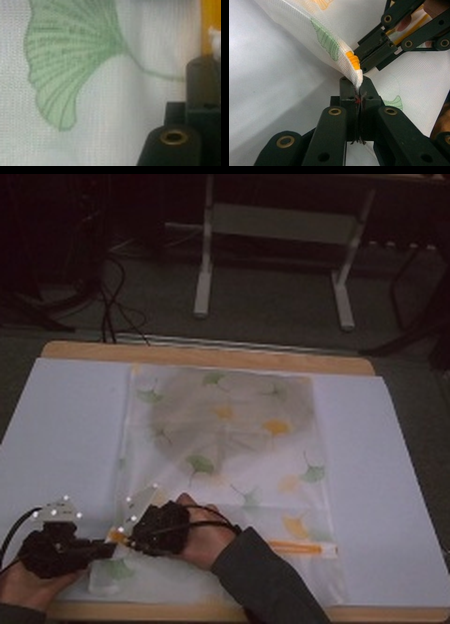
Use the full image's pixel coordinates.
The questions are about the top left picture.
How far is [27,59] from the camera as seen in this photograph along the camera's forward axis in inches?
4.30

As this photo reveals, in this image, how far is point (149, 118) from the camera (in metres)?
0.099

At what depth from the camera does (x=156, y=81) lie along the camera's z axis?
0.326 ft

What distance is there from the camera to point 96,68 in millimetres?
104

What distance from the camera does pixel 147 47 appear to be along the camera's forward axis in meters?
0.101

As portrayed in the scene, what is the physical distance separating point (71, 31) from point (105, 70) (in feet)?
0.053

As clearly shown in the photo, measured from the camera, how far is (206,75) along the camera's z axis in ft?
0.263

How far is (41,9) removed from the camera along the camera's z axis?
109mm

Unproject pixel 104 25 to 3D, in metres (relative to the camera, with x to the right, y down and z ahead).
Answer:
(-0.002, -0.018, 0.109)

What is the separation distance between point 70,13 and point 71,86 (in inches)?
0.90

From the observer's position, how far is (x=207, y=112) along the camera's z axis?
68mm

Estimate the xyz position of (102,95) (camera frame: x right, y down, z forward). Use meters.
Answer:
(-0.002, 0.004, 0.101)

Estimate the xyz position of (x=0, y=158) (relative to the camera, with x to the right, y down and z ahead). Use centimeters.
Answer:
(-3.4, 2.4, 12.1)

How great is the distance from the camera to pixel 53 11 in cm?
10.8
